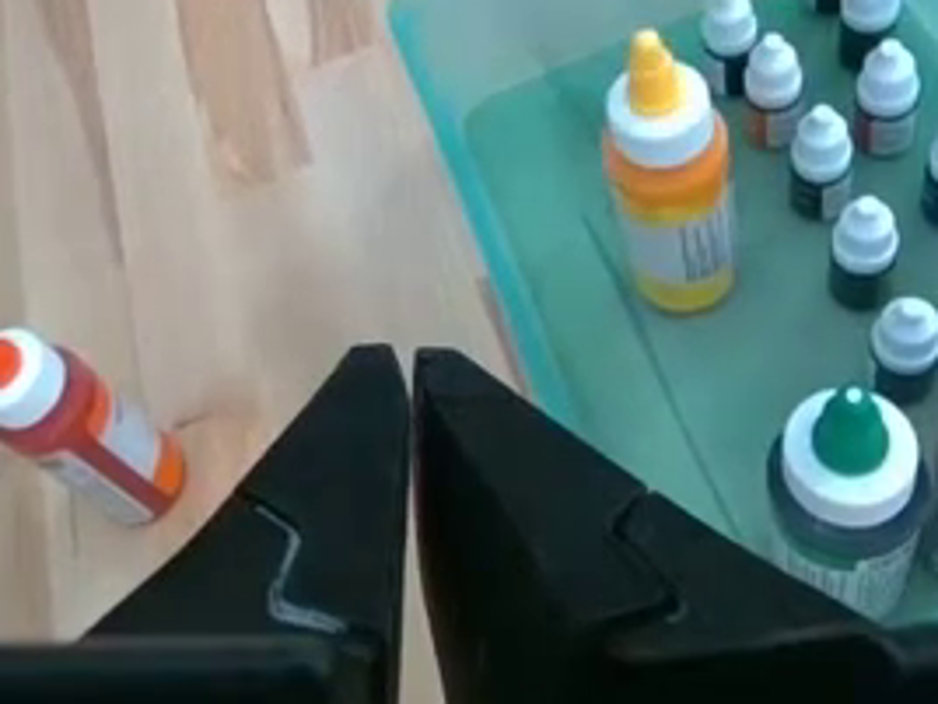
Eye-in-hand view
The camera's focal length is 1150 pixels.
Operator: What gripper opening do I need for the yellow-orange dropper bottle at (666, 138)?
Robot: 32 mm
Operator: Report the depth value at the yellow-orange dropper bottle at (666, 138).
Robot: 305 mm
